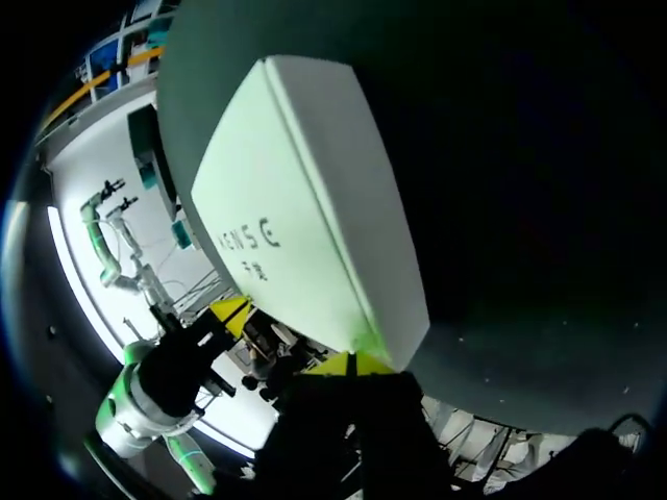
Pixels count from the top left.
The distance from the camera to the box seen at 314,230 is 7.3 centimeters.
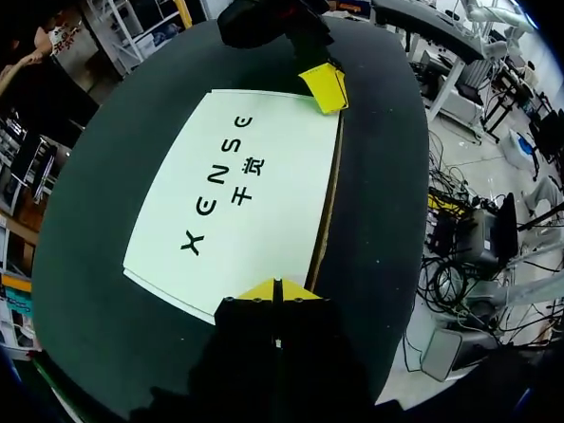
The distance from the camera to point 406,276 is 14.1 centimeters.
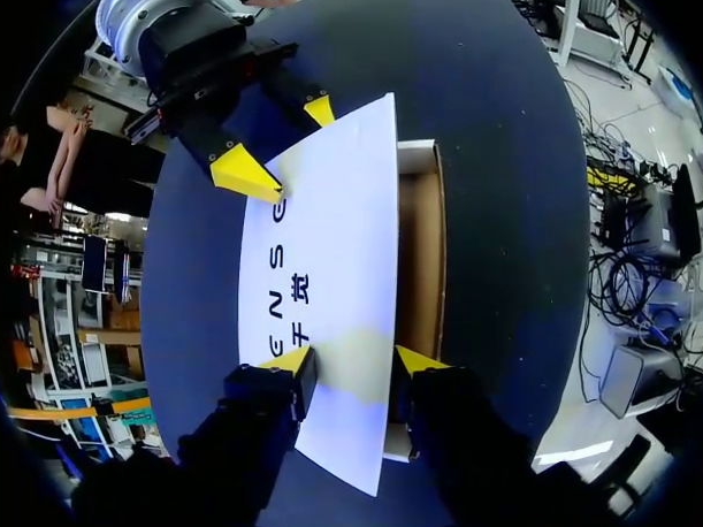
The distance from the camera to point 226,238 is 24.6 centimeters.
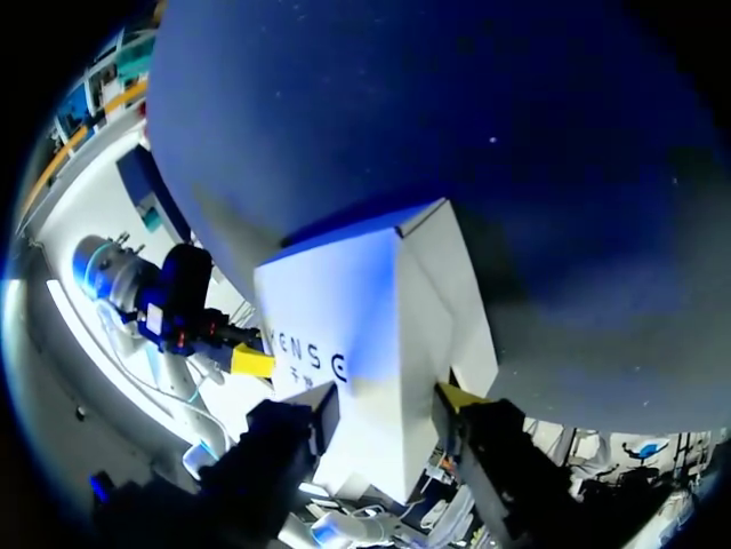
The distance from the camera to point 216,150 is 17.0 centimeters.
